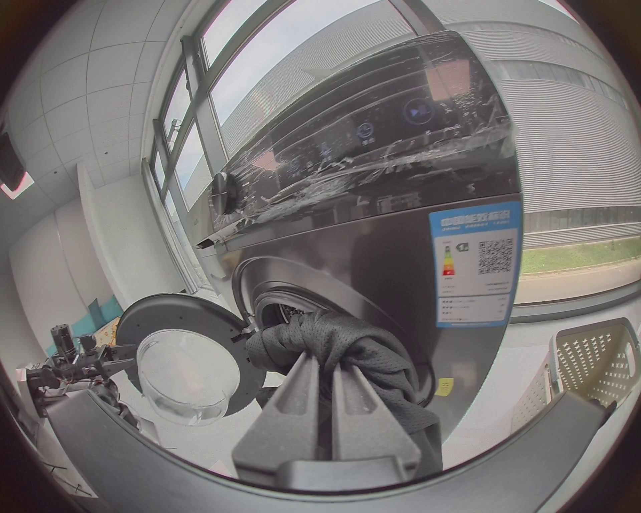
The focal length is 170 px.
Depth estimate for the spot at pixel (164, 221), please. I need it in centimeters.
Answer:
About 250.7 cm.
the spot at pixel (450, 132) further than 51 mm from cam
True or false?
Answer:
True.
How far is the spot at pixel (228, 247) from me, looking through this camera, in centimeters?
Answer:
About 28.4 cm.
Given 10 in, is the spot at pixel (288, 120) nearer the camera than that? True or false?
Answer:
True.
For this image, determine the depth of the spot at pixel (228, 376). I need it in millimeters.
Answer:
About 387 mm.
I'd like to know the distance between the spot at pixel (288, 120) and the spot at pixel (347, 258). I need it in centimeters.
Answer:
About 14.2 cm.
